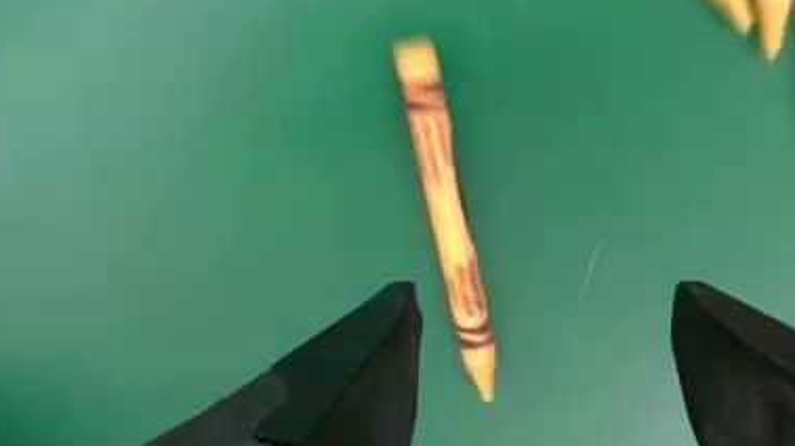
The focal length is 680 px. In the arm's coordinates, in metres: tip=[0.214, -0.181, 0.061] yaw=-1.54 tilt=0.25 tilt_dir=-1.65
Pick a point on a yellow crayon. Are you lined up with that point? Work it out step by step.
Yellow crayon: at (444, 213)
Spot straight below the gripper: (470, 198)
Offset right in the picture ≈ -0.007 m
Offset up in the picture ≈ -0.002 m
Picture right, in the arm's axes = (cos(yaw), sin(yaw)) = (cos(-1.54), sin(-1.54)) = (0.031, -1.000)
Picture up, in the arm's axes = (-sin(yaw), cos(yaw)) = (1.000, 0.031)
Move = offset right * picture right + offset up * picture up = -0.007 * (0.031, -1.000) + (-0.002) * (1.000, 0.031) = (-0.002, 0.007) m
Target = tip + move = (0.214, -0.181) + (-0.002, 0.007) = (0.212, -0.174) m
Distance to move = sqrt((-0.002)^2 + 0.007^2) = 0.007 m
Lined up (within 0.02 m)? 0.007 < 0.02, so yes
